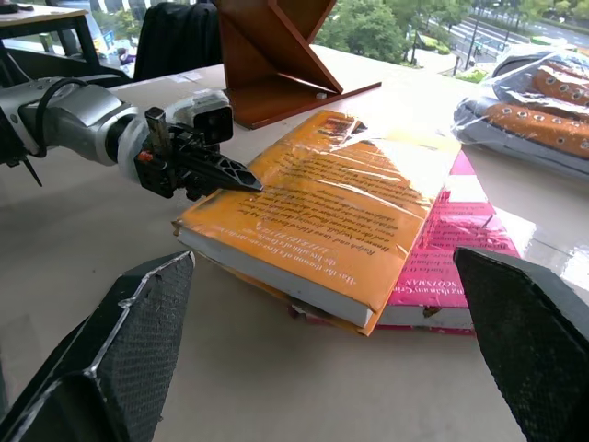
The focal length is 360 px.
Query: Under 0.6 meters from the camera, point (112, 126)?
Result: yes
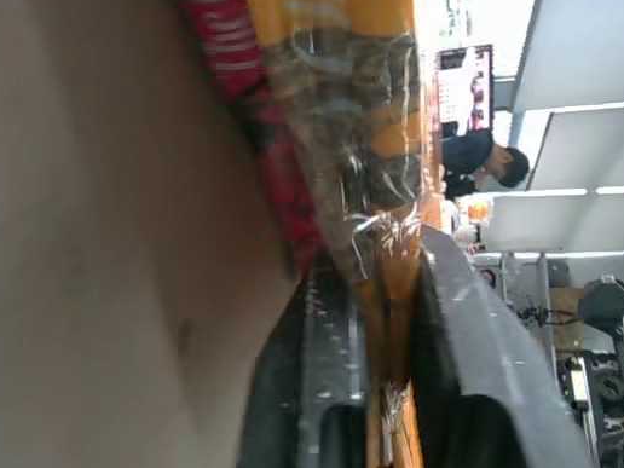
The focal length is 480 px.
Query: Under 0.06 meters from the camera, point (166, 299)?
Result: no
